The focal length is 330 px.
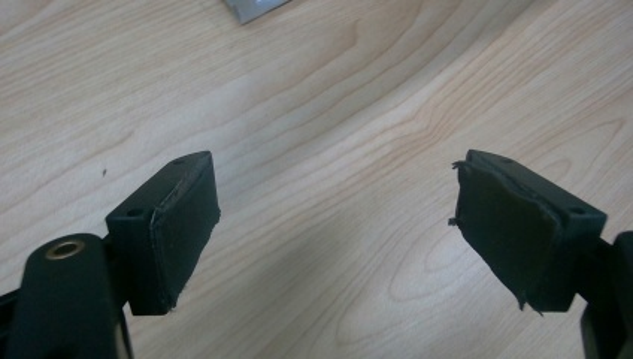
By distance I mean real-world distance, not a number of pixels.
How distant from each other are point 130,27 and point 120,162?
2.99 inches

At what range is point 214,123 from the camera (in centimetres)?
15.9

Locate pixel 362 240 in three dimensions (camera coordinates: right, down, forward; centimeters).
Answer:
(2.1, 2.8, 15.0)

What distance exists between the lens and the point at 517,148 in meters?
0.174

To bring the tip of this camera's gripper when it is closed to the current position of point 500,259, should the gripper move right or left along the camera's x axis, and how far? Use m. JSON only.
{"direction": "right", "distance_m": 0.043}

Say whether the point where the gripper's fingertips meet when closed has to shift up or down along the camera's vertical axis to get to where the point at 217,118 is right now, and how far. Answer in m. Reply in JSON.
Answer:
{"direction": "up", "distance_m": 0.025}

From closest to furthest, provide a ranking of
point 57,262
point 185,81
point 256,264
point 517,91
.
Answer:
point 57,262, point 256,264, point 185,81, point 517,91

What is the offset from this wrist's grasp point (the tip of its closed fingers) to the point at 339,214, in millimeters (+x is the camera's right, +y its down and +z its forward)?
(6, 21, 45)

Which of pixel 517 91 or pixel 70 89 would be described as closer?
pixel 70 89

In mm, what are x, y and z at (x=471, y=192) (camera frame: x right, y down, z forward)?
(45, 4, 95)

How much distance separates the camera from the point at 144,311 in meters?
0.074

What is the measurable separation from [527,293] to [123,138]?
6.56 inches

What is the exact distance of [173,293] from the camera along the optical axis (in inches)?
2.99

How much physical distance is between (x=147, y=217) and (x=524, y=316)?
16.3 centimetres

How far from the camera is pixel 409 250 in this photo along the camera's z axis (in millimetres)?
151

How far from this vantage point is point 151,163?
0.491ft

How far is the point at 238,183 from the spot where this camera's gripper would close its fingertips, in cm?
6.0

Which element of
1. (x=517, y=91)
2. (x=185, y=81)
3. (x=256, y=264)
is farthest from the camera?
(x=517, y=91)

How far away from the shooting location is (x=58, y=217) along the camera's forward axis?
5.45 inches

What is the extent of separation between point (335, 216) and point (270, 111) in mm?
62

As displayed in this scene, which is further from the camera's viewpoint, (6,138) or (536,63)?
(536,63)

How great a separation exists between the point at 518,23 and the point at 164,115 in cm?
21.7

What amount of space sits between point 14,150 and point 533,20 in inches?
11.57

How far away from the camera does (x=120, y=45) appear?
0.545ft

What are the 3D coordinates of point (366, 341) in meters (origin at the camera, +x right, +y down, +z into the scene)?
(0.021, 0.069, 0.137)

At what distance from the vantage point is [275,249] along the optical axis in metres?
0.145
